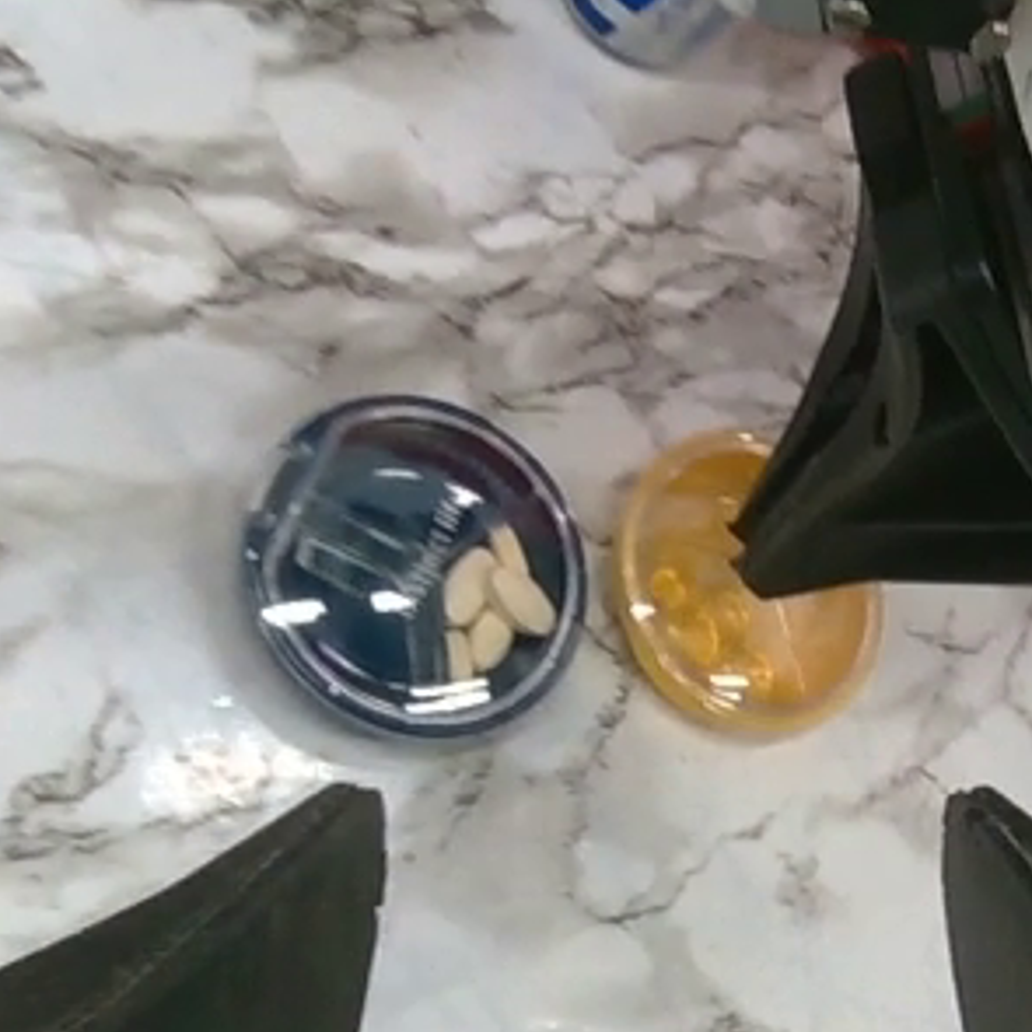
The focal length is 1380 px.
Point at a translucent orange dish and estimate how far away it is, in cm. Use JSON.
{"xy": [746, 662], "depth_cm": 33.5}
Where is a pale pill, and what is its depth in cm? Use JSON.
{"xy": [519, 599], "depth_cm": 29.8}
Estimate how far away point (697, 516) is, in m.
0.34
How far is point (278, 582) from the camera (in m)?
0.27
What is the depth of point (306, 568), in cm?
27.4
